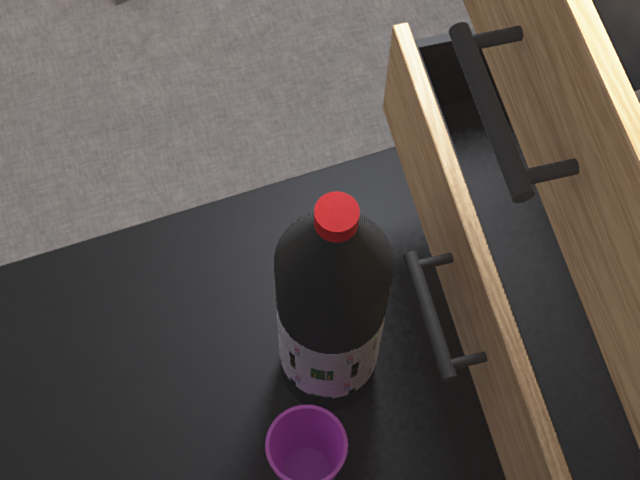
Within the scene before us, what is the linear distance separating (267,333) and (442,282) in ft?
0.71

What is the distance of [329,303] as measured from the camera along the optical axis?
0.71m

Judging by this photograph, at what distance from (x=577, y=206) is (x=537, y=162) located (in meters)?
0.05

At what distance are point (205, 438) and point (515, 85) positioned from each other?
0.50 m

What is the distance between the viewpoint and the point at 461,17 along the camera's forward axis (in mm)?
2195

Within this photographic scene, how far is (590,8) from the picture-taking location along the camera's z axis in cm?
45.3

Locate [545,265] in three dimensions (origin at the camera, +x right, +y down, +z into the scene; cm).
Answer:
(18.3, 2.1, 82.5)

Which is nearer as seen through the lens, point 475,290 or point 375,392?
point 475,290

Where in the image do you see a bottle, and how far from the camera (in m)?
(331,302), 0.712 m

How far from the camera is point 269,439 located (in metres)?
0.82

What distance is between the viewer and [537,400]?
25.83 inches

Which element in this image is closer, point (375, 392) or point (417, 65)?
point (417, 65)

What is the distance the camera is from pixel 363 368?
2.798ft

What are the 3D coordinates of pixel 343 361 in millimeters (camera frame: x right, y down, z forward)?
(19, 97, 809)

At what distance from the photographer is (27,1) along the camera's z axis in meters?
2.20

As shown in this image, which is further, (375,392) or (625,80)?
(375,392)

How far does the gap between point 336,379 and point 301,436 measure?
0.241 ft

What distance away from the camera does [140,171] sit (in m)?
2.02
